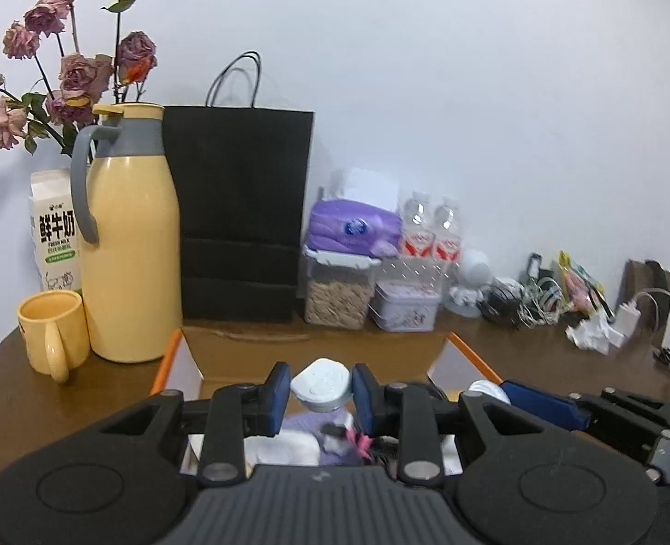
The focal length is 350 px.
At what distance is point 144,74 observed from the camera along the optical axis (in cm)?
30.6

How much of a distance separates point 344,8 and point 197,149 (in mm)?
381

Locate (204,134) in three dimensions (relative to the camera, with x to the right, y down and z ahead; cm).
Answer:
(-18.8, -20.3, 45.0)

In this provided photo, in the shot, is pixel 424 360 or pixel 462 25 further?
pixel 462 25

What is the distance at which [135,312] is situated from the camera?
0.358 m

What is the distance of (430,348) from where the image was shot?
0.419 m

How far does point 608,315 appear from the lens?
2.321 feet

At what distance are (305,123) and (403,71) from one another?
261 millimetres

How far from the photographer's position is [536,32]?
0.565 meters

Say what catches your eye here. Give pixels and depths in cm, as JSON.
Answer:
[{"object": "purple tissue pack", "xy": [353, 229], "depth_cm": 49.6}, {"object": "yellow mug", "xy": [53, 333], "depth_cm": 27.9}, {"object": "grey handle", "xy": [80, 179], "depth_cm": 26.4}, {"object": "brown wooden worktop", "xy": [71, 402], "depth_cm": 27.6}, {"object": "white milk carton", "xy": [55, 236], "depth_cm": 37.6}]

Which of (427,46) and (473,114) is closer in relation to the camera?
(427,46)

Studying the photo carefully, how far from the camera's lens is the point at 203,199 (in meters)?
0.477

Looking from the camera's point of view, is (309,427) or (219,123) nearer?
(309,427)

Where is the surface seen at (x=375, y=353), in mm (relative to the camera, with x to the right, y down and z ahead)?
(49, 96, 403)

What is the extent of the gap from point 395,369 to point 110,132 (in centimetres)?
43.9

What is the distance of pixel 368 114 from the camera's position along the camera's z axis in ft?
1.895

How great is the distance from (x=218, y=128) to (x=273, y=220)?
161 millimetres

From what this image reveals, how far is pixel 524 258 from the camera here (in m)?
0.745
